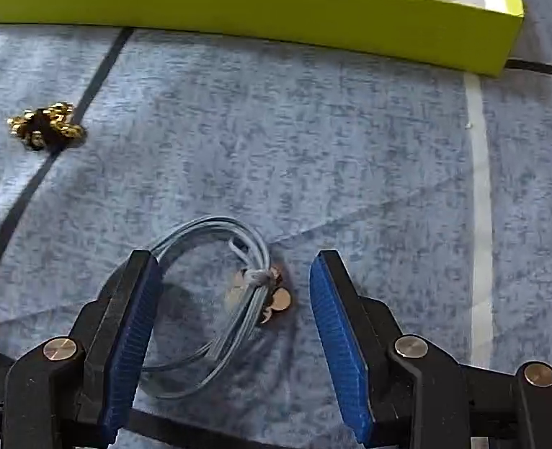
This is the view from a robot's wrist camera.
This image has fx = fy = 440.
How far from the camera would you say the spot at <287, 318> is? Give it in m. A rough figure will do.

0.12 metres

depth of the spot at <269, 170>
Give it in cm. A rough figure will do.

15 centimetres

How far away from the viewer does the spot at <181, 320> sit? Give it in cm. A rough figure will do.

12 centimetres

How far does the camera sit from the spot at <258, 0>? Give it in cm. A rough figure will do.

16 centimetres

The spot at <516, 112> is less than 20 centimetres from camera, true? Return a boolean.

true

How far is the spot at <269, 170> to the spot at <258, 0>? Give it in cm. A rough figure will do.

7 centimetres

